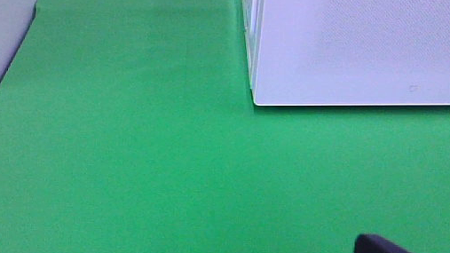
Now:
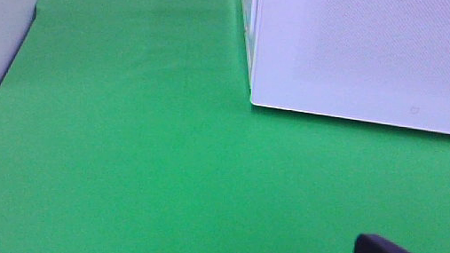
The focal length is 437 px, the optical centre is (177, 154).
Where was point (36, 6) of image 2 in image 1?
[36, 5]
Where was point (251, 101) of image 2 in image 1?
[253, 101]
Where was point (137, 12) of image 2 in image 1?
[136, 11]
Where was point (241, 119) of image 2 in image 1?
[242, 119]
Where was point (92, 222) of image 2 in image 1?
[92, 222]
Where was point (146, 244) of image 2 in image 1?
[147, 245]
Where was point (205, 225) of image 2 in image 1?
[205, 226]
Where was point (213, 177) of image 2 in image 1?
[213, 178]
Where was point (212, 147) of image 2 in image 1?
[212, 147]
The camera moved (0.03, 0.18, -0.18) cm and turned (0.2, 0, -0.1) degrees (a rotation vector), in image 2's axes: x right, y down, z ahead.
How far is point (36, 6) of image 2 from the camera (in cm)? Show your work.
In image 1: (36, 5)
Lens distortion: small
Without the rotation = (36, 5) rotated by (-0.2, 0, 0.1) degrees = (36, 6)
Disparity in x = 36 − 36 = 0 px, too small to triangulate
Estimated depth ≈ 74.2 cm
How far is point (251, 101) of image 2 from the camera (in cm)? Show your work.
In image 1: (253, 101)
Lens distortion: small
Without the rotation = (253, 101) rotated by (-0.2, 0, 0.1) degrees = (253, 103)
Disparity in x = 253 − 251 = 2 px, too small to triangulate
Estimated depth ≈ 52.6 cm
